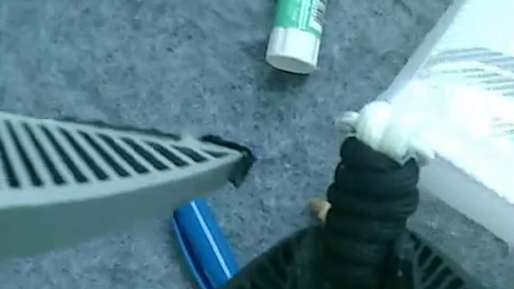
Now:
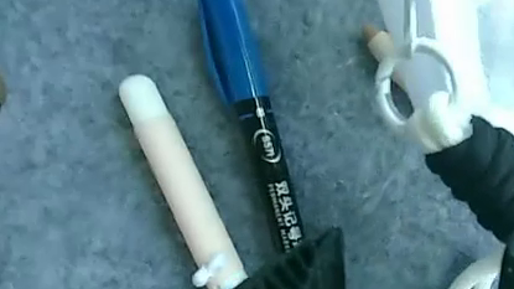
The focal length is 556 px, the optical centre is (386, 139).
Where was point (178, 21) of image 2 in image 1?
[159, 236]
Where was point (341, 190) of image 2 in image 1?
out of view
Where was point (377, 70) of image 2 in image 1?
hidden
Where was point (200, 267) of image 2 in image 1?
out of view
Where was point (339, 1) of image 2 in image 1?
[288, 183]
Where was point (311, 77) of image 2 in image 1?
hidden
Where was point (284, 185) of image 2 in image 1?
out of view
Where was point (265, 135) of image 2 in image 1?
out of view
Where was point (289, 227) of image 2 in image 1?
out of view
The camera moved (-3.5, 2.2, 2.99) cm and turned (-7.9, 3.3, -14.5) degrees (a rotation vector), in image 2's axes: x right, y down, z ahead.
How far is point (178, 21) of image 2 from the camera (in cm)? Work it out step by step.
In image 1: (159, 236)
Lens distortion: small
Corrected for the turn = (159, 236) rotated by (7.9, -3.3, 14.5) degrees = (115, 96)
Disparity in y = 96 − 21 = 75 px
Pixels from centre = 96 − 139 = -43 px
Depth = (focal length × move down − pixels from centre × move ahead) / disparity = (556 × 2.2 − (-43) × 2.99) / 75 = (1223.2 − (-128.57)) / 75 = 1351.77 / 75 = 18.0 cm
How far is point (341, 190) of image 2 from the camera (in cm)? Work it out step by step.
In image 1: out of view, so can't triangulate
Depth by eye ≈ 18.3 cm
